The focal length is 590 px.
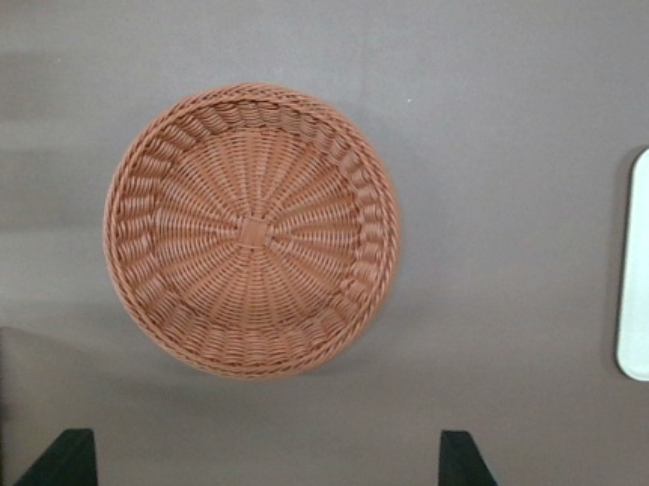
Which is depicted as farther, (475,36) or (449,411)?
(449,411)

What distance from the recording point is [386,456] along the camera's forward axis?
0.667 m

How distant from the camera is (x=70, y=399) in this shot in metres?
0.647

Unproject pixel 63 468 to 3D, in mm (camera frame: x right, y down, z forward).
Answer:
(-58, 50, 128)

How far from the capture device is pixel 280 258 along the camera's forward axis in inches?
24.50

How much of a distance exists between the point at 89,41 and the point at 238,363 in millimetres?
366

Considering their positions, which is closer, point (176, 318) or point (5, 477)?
point (176, 318)

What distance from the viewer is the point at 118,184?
57.0 cm

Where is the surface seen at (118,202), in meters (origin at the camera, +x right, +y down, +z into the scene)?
(-0.205, -0.040, 0.575)

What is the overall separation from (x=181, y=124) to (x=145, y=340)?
0.793 ft

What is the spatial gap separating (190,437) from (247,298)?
17.8cm

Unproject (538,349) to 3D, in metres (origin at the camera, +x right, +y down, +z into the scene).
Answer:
(0.240, 0.120, 0.657)

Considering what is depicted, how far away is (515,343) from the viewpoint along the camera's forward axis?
25.79 inches

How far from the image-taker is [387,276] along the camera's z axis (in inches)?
23.08

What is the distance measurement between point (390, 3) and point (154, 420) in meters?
0.520

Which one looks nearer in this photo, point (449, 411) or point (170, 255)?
point (170, 255)

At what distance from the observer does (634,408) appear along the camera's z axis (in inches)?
26.34

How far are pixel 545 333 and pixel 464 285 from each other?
10.9 cm

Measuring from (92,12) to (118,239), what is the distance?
23.5 cm

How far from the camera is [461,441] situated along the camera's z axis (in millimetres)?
137

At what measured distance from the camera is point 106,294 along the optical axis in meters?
0.633
